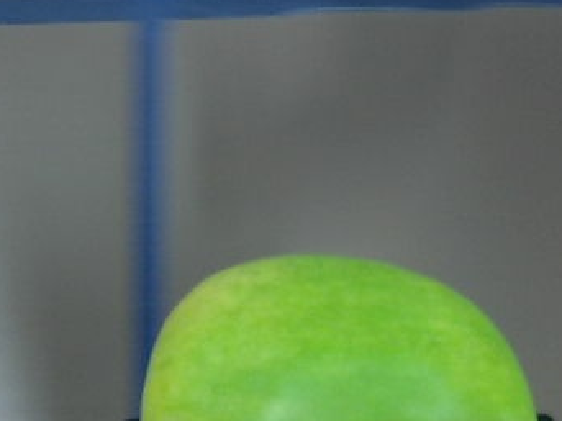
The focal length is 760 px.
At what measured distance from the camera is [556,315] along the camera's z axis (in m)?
0.317

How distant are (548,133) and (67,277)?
0.644 feet

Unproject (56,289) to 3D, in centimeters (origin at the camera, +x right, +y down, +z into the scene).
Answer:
(-8.4, 2.9, 28.5)

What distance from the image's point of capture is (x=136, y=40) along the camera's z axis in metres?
0.276

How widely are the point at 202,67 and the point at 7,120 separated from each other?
7.3cm

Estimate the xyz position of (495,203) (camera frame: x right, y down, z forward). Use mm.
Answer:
(86, -3, 306)

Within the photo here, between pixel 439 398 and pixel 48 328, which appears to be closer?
pixel 439 398

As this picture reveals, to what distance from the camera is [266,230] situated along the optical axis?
11.56 inches

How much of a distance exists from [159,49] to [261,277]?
0.150 m

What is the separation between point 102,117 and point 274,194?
0.071 metres

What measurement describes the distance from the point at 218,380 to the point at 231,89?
0.166 metres

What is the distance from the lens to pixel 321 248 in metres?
0.298

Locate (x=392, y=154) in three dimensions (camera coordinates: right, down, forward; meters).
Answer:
(0.044, -0.022, 0.297)

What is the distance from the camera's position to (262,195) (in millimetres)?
291

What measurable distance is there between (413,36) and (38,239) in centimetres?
16.2

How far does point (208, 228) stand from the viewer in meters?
0.290

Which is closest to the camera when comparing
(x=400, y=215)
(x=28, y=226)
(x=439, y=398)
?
(x=439, y=398)

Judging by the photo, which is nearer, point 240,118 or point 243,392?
point 243,392

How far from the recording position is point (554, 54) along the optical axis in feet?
0.988

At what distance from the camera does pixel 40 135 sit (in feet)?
0.906

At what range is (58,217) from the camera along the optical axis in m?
0.281

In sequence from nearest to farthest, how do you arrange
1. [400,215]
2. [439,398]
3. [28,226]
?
[439,398], [28,226], [400,215]

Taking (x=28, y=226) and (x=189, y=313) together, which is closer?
(x=189, y=313)
